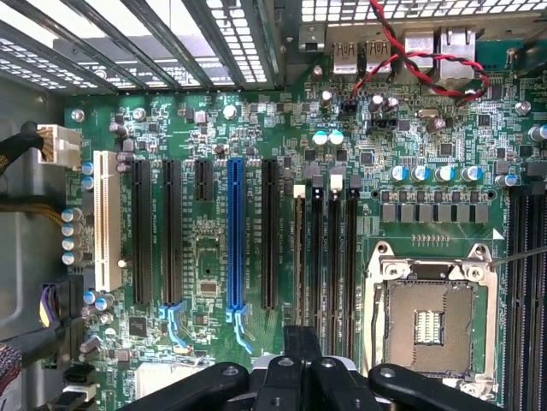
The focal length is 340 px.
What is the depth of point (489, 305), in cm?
19.7
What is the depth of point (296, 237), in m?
0.203
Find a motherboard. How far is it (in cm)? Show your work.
Position in the image: (245, 214)
Edges: (67, 236), (510, 228)
Apparent span = √((510 − 67)² + (236 − 228)²) = 443 px
Real span ≈ 27.2 cm
Distance = focal length × real span ÷ apparent span = 340 × 27.2 ÷ 443 = 20.9 cm
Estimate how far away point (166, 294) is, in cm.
20.6
